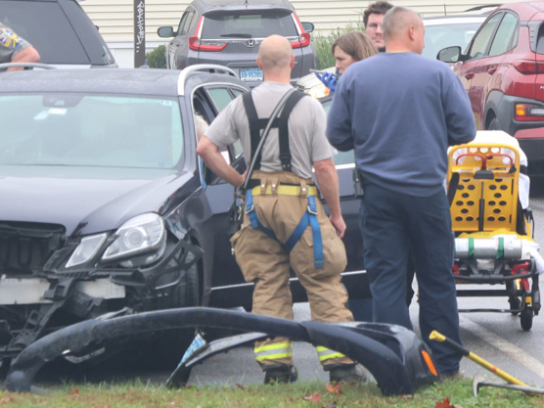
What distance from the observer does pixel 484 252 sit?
15.7 m

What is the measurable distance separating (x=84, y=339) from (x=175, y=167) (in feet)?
9.68

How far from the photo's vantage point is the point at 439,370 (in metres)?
13.2

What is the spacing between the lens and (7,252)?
527 inches

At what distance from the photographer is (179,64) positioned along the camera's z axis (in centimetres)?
4240

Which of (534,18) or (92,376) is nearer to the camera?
(92,376)

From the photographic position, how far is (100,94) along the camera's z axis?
16.0 m

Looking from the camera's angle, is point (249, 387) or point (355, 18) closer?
point (249, 387)

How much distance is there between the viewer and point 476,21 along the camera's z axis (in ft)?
120

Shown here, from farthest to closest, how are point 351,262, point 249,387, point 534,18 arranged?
point 534,18
point 351,262
point 249,387

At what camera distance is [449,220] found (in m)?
13.0

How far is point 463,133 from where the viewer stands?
42.3ft

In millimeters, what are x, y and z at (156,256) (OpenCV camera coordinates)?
(-552, 252, 13301)

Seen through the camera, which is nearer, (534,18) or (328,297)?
(328,297)

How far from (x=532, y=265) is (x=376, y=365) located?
13.7 ft

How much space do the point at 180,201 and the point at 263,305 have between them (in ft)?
3.16

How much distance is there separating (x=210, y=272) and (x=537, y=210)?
41.3 ft

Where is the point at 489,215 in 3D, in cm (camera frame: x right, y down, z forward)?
(129, 7, 1652)

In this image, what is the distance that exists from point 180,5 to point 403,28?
41.2 meters

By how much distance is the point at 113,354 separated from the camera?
13330 millimetres

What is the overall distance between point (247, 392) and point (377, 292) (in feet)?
3.55

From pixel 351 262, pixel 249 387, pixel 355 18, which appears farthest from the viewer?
pixel 355 18

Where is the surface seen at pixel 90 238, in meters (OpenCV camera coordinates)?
(-0.86, 0.16, 13.20)
